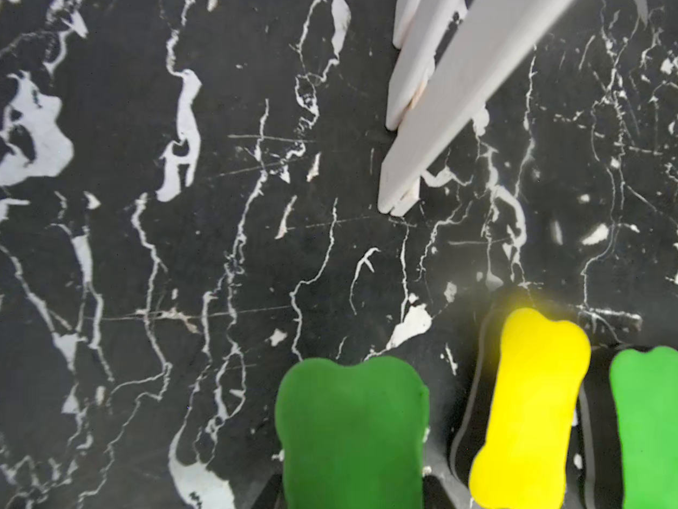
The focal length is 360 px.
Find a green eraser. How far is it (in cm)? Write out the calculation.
Position in the image: (352, 414)
Opposite edges: (284, 489), (422, 488)
Apparent size = √((422 − 284)² + (489 − 488)²) = 138 px
True size ≈ 3.3 cm
Depth = focal length × true size ÷ apparent size = 360 × 3.3 ÷ 138 = 8.6 cm
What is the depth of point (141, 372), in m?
0.135
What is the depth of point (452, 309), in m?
0.155
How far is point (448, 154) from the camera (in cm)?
16.1
